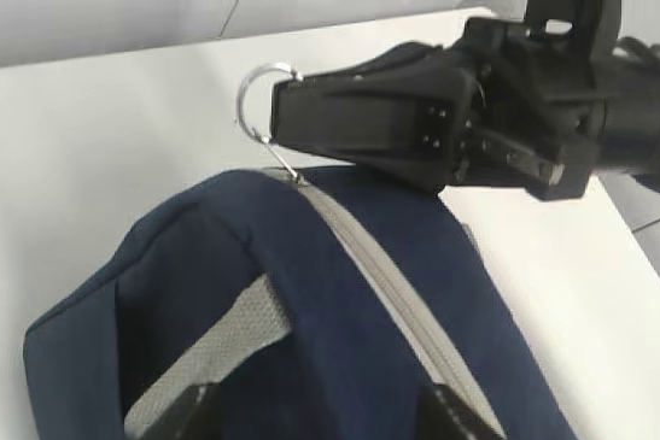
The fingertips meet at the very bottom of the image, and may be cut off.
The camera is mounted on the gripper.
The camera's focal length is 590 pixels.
Q1. Looking at the image, how far left or right of the fingertips is the lunch bag at column 310, row 300?
A1. Right by 0.1 centimetres.

Q2. Would the lunch bag at column 310, row 300 remain out ahead of the end effector after it moves 8 centimetres forward? True or false?
A2. False.

